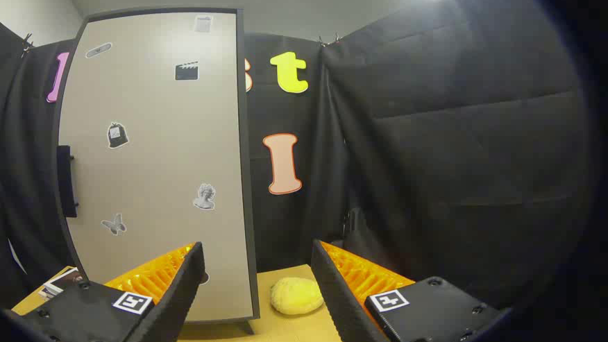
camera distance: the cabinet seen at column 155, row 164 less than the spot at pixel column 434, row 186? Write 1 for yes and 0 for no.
1
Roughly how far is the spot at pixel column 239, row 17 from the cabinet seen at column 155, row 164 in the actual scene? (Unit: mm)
372 mm
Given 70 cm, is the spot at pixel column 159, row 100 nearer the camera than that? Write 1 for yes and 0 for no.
1
